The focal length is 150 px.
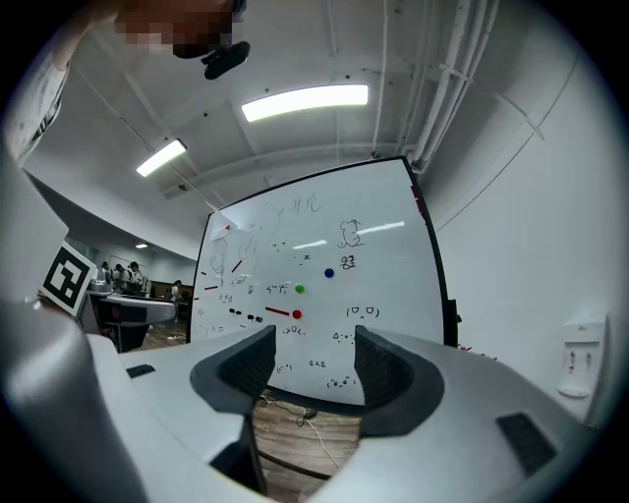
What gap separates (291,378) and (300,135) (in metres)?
2.724

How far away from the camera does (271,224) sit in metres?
0.641

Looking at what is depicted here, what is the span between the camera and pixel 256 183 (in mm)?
2836

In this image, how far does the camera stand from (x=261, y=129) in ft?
5.924

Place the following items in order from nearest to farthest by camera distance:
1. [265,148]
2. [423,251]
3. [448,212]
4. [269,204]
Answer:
1. [423,251]
2. [269,204]
3. [448,212]
4. [265,148]

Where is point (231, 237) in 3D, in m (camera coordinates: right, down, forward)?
(-0.442, -0.078, 0.726)

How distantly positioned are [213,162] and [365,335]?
3452 mm

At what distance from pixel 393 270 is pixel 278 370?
51.0 centimetres

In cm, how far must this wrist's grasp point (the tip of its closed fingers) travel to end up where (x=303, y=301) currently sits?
39.3

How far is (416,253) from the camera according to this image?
0.399 meters

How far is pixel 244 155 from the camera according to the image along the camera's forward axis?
7.391 feet

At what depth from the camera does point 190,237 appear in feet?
12.407

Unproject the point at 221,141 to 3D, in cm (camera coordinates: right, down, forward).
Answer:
(-157.5, -186.2, 192.3)

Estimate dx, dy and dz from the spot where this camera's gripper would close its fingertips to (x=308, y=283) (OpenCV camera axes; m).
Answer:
(-0.016, 0.054, 0.389)

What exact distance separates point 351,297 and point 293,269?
22.6 centimetres

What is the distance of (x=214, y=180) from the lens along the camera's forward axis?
2570mm

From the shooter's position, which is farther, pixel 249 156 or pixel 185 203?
pixel 185 203

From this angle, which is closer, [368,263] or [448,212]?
[368,263]

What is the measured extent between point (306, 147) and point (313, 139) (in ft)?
0.604

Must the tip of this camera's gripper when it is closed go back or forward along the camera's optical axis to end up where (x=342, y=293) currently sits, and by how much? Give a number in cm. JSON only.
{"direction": "forward", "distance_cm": 33.8}

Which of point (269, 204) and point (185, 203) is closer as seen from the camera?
point (269, 204)

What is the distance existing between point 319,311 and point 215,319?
0.533 meters

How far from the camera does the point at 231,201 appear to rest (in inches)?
131.43

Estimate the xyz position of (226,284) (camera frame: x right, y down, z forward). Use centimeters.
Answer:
(-42.0, 15.5, 63.7)

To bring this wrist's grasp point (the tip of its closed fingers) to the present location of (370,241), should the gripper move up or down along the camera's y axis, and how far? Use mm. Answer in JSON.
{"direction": "up", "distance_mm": 88}

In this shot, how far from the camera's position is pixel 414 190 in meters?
0.457

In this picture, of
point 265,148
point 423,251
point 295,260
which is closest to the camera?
point 423,251
